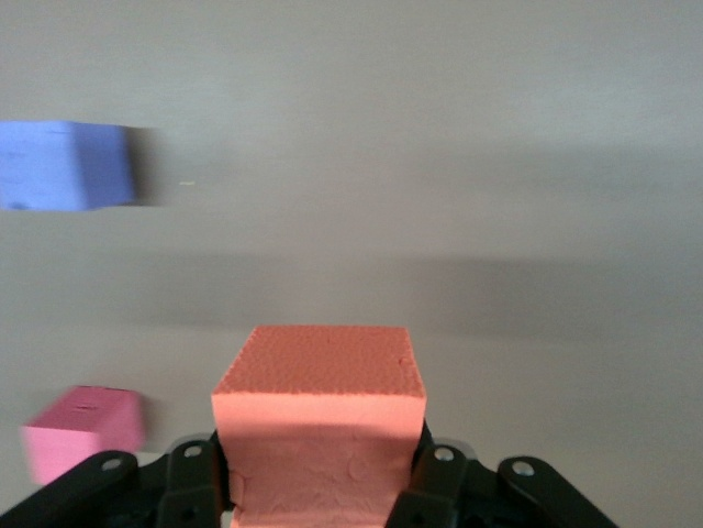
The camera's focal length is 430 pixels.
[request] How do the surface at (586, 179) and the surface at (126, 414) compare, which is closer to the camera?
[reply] the surface at (586, 179)
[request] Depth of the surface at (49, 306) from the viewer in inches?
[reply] about 14.7 inches
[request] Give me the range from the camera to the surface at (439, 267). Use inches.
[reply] about 13.4 inches
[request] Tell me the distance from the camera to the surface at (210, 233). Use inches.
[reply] about 13.6 inches
